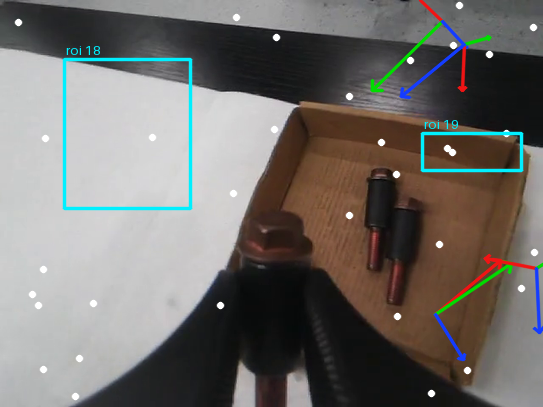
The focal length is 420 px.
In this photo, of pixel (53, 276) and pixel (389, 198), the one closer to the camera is pixel (389, 198).
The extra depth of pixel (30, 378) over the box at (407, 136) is 5.3 cm.
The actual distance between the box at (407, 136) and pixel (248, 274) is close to 23.5 cm.
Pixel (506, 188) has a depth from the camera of 27.3 cm.
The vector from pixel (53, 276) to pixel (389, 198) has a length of 31.2 cm.
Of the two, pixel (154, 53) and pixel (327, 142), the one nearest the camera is pixel (327, 142).
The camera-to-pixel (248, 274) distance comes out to 10.6 cm.
